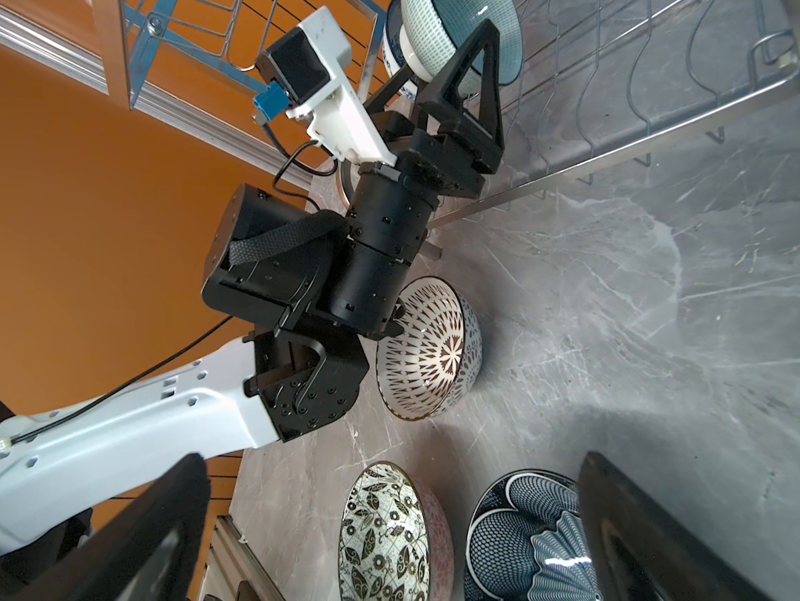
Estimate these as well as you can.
<question>How deep is the leaf-patterned bowl at pixel x=394, y=539 relative to the fingertips, in the gripper's pointing direction? I need it in centimetres.</question>
<answer>13.1</answer>
<question>vertical gripper-frame offset to the leaf-patterned bowl at pixel x=394, y=539? I need it in centimetres.</question>
<answer>down by 26.8</answer>
